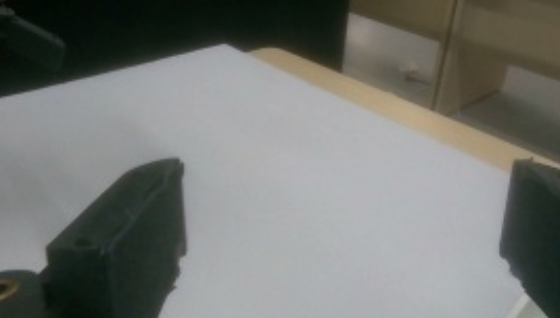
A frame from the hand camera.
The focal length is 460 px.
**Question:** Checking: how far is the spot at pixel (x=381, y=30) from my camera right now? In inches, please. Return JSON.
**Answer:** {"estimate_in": 115.2}

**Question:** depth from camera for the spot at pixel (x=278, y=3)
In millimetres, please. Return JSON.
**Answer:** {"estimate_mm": 1671}

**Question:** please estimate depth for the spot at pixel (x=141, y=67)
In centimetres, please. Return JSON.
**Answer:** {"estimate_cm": 62.4}

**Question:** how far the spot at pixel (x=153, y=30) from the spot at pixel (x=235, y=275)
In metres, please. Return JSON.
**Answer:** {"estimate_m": 1.182}

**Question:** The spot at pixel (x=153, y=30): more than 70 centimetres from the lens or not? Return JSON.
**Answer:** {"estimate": true}

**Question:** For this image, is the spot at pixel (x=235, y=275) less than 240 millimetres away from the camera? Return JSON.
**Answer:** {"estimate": false}

